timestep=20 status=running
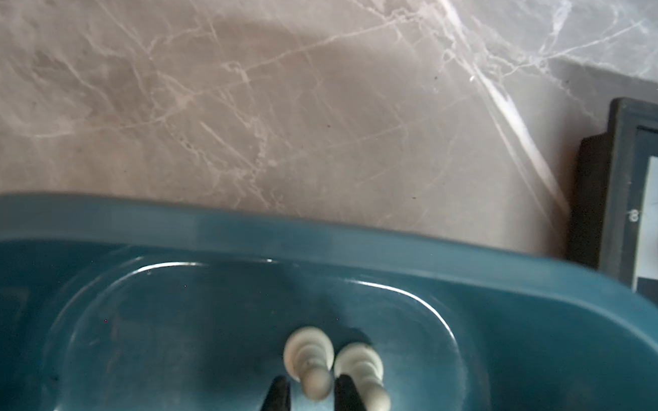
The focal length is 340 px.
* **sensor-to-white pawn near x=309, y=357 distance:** 10.2 cm.
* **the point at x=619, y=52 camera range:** 13.4 cm.
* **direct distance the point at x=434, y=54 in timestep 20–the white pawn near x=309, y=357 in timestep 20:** 10.4 cm.
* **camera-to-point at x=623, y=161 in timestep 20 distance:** 10.9 cm.
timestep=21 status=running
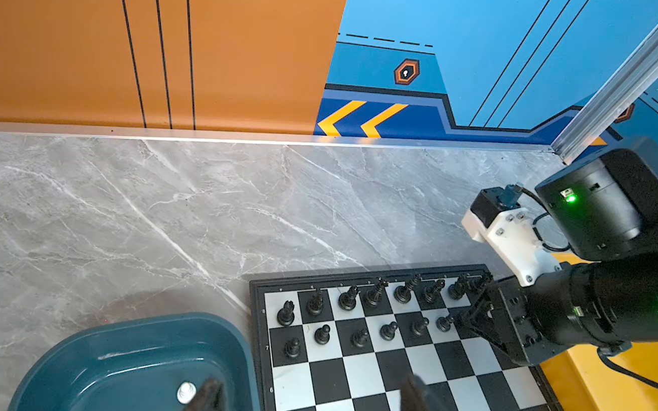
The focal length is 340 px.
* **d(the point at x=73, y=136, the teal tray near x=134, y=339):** 31.7 cm.
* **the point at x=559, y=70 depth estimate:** 64.5 cm.
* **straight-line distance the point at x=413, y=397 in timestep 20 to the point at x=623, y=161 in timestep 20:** 9.6 cm.
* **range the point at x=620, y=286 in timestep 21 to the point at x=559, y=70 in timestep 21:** 54.2 cm.
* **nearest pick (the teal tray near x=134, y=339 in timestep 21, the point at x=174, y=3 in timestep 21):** The teal tray near x=134, y=339 in timestep 21.
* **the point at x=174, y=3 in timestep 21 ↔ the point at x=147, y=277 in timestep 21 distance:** 31.0 cm.
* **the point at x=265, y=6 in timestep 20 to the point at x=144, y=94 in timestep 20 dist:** 4.8 cm.
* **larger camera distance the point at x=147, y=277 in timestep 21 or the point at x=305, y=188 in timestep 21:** The point at x=305, y=188 in timestep 21.
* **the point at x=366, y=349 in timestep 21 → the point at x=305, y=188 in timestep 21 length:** 23.2 cm.
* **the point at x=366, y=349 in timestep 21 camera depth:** 35.4 cm.
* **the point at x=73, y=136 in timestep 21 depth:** 44.6 cm.
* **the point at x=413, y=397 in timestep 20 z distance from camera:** 11.5 cm.
